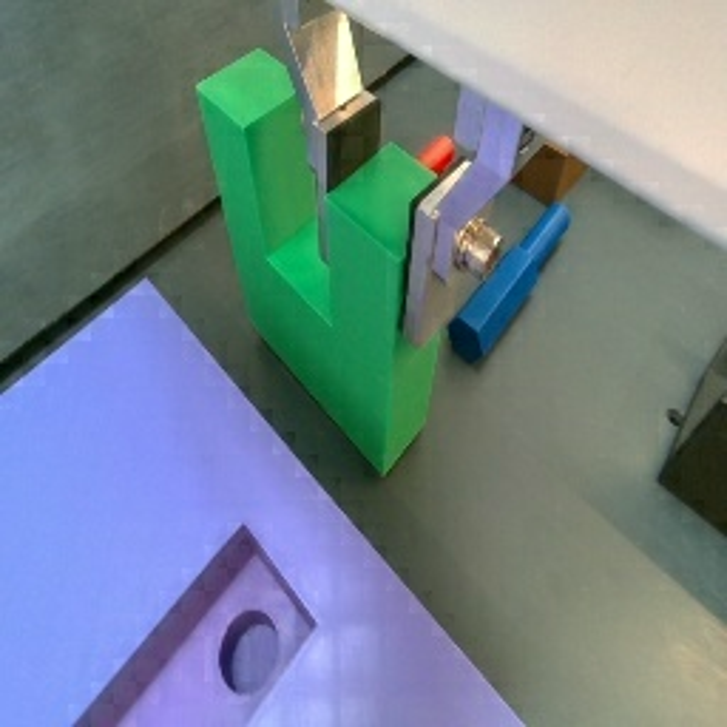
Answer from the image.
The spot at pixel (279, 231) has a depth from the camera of 188 mm.
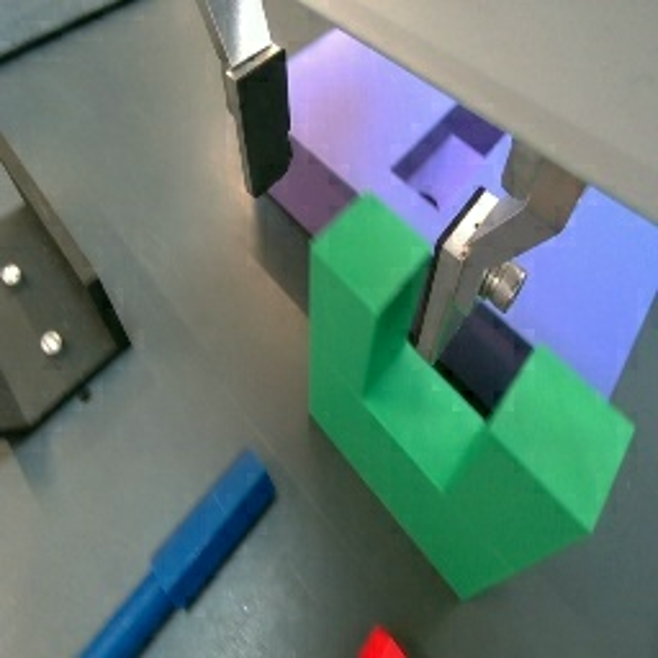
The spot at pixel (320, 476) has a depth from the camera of 203 mm.
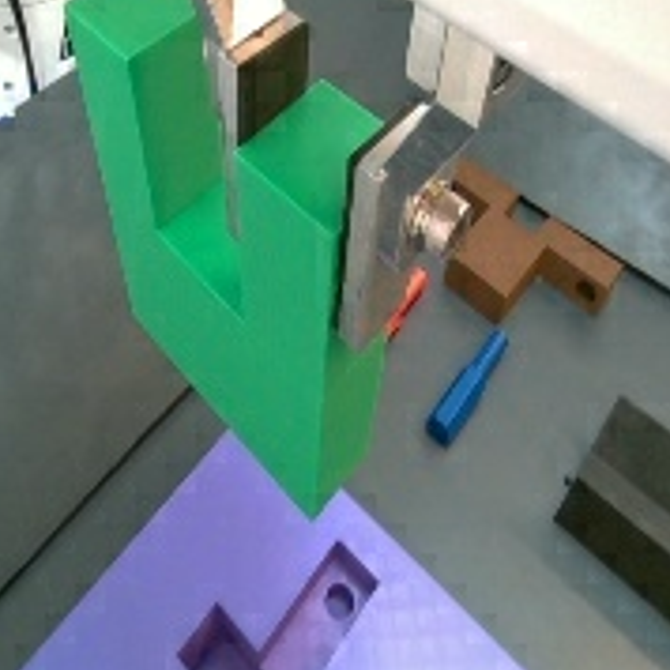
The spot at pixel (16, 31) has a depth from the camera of 513 mm.
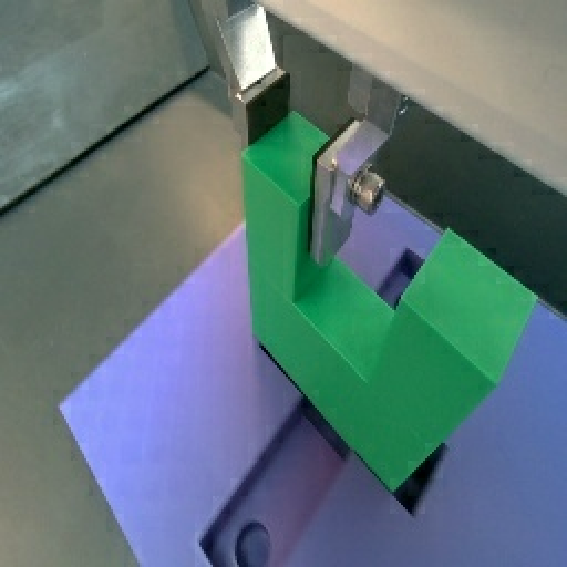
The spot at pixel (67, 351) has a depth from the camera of 272 mm.
